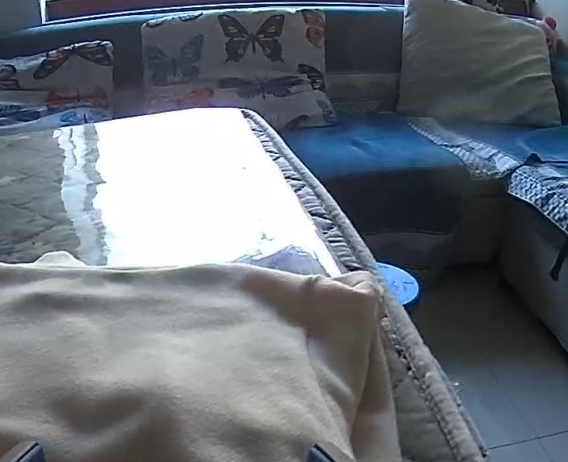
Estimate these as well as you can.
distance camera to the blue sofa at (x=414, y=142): 5.5 feet
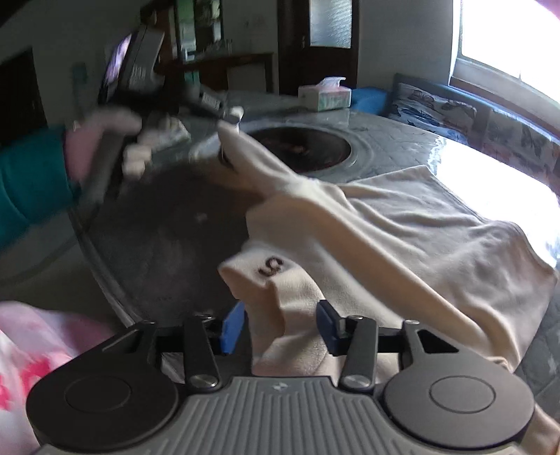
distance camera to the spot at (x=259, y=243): 0.7 feet
